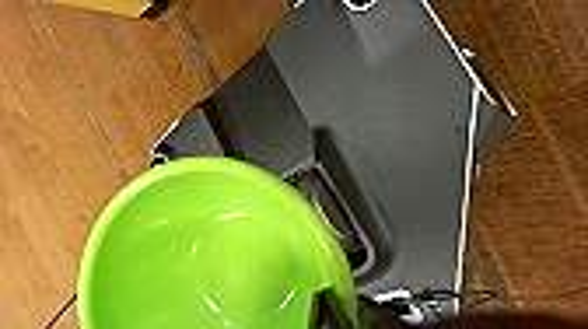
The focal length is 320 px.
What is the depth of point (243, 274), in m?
0.163
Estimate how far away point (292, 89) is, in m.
0.508
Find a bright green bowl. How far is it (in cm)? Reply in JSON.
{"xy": [211, 253], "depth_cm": 16.5}
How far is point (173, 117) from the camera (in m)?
1.030
